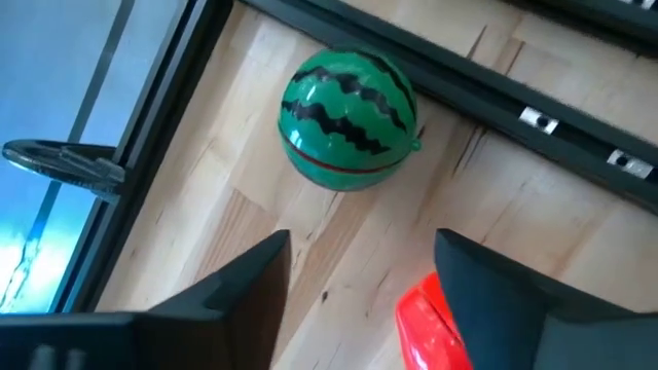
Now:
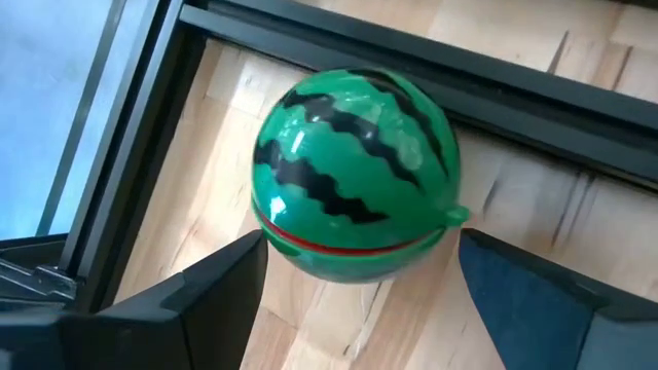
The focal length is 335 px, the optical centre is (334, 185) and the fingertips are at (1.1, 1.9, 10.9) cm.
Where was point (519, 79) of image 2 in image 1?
[449, 60]
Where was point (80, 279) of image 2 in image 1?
[128, 169]
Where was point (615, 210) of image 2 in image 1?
[496, 152]
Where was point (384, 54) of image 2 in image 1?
[363, 32]
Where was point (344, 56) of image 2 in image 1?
[337, 30]
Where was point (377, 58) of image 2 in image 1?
[359, 34]
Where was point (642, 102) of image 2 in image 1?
[522, 85]
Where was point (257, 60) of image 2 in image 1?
[270, 22]
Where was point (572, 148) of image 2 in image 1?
[477, 110]
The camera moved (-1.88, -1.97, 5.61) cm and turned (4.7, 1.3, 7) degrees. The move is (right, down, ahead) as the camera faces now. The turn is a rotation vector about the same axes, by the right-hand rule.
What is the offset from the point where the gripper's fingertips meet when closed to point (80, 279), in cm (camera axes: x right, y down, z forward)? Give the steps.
In image 1: (128, 169)
Lens distortion: small
Corrected for the turn = (128, 169) rotated by (-4.7, -1.3, -7) degrees = (118, 223)
Disparity in y = 223 - 279 = -56 px
Pixels from centre = 223 - 185 = 38 px
Depth = (focal length · move down - pixels from centre · move ahead) / disparity = (335 · (-1.97) - 38 · 5.61) / (-56) = (-659.95 - 213.18) / (-56) = -873.13 / (-56) = 15.6 cm
Right of the camera ≈ -12.0 cm
Down from the camera ≈ 4.4 cm
Offset = (right, down, depth) - fingertips = (-12.0, 4.4, 15.6) - (1.1, 1.9, 10.9) = (-13.1, 2.5, 4.7) cm
Between the fingers? no
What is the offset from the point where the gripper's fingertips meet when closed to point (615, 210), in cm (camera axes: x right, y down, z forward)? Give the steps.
In image 1: (496, 152)
Lens distortion: small
Corrected for the turn = (496, 152) rotated by (-4.7, -1.3, -7) degrees = (482, 161)
Disparity in x = 482 - 615 = -133 px
Pixels from centre = 482 - 334 = 148 px
Depth = (focal length · move right - pixels from centre · move ahead) / disparity = (335 · (-1.88) - 148 · 5.61) / (-133) = (-629.8 - 830.28) / (-133) = -1460.08 / (-133) = 11.0 cm
Right of the camera ≈ 9.4 cm
Down from the camera ≈ 0.8 cm
Offset = (right, down, depth) - fingertips = (9.4, 0.8, 11.0) - (1.1, 1.9, 10.9) = (8.3, -1.1, 0.1) cm
Between the fingers? no
